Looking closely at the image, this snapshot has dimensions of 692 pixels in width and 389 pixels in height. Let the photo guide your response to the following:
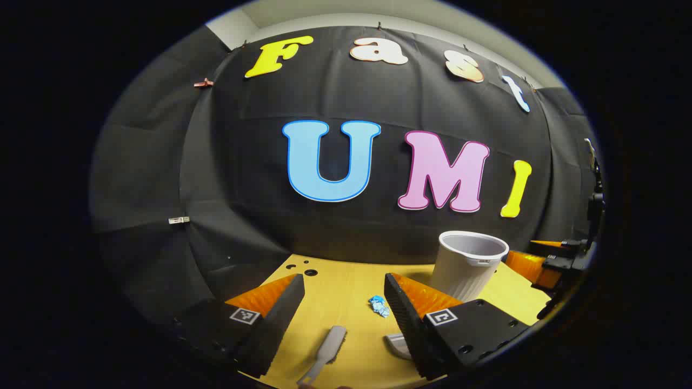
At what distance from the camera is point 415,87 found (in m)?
0.417

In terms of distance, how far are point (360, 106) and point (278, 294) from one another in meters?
0.534

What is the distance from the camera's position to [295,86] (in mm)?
439

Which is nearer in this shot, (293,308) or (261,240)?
(293,308)

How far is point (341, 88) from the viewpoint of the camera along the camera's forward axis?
0.436 m

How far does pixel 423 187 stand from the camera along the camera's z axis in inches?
20.62

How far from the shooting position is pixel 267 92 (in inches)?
17.59

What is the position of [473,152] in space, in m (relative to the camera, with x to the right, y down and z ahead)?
(0.437, -0.174, 0.454)

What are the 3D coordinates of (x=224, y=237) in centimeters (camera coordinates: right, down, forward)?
(-45.8, 17.4, 52.3)

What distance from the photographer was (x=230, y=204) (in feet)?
1.858

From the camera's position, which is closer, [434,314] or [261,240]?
[434,314]

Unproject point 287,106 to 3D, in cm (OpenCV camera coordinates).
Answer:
(-18.7, -33.3, 46.1)

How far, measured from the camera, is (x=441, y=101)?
427 millimetres

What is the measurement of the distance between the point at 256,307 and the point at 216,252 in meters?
0.619

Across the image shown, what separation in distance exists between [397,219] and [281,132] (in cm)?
50.7

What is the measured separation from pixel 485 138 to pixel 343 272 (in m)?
0.783

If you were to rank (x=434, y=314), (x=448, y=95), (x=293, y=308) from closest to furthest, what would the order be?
(x=434, y=314) < (x=293, y=308) < (x=448, y=95)

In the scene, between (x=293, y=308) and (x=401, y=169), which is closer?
(x=293, y=308)

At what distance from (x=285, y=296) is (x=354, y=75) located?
615 millimetres

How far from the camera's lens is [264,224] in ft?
1.983

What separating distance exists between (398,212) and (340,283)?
34.7 centimetres

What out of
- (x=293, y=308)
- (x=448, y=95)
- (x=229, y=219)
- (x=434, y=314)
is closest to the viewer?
(x=434, y=314)

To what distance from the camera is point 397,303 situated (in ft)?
0.331
